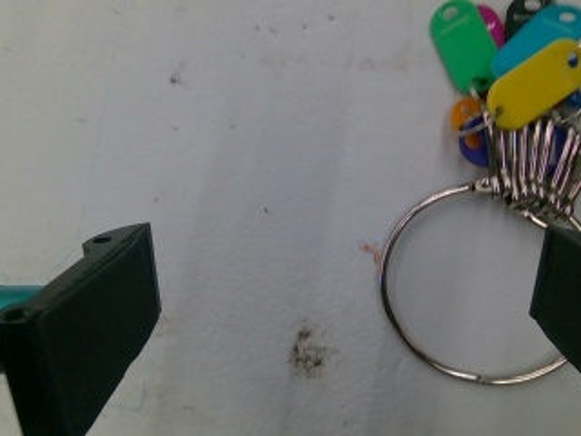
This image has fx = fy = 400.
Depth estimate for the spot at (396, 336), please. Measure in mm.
about 176 mm
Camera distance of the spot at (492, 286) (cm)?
about 17.0 cm
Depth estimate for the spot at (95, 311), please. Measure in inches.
about 2.7 in
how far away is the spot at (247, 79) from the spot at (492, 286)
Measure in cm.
about 15.6 cm
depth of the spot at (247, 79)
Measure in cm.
about 20.6 cm
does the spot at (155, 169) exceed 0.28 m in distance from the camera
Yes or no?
no
